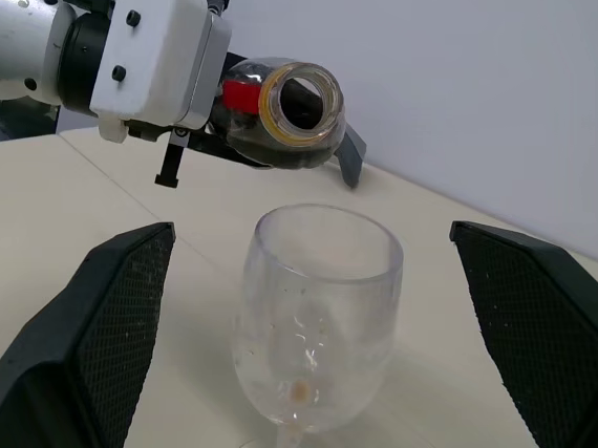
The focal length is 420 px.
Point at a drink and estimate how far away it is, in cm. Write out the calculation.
Location: (279, 149)
Endpoints: (269, 166), (290, 59)
Size in pixels = sqrt((290 - 269)^2 + (166 - 59)^2) = 109 px
Actual size: about 4.3 cm
Distance from the camera = focal length * actual size / size in pixels = 420 * 4.3 / 109 = 16.6 cm
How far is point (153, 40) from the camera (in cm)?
14.4
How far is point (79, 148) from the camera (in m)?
0.612
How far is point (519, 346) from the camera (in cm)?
7.6
